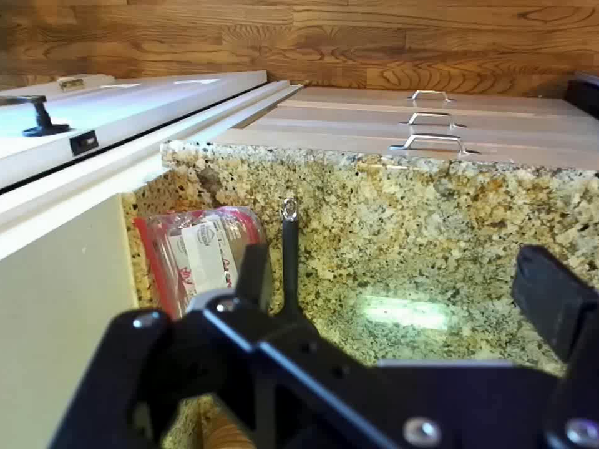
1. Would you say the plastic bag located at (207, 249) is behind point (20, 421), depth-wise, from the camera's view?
Yes.
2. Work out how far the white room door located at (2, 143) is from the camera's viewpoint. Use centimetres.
64.7 cm.
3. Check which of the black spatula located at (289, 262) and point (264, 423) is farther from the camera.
The black spatula located at (289, 262).
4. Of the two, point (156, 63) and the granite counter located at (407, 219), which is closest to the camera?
The granite counter located at (407, 219).
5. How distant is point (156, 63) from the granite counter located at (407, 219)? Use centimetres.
134.5 cm.
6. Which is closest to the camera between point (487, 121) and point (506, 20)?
Point (487, 121).
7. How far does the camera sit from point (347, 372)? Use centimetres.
8.6 cm.
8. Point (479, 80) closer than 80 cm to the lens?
No.
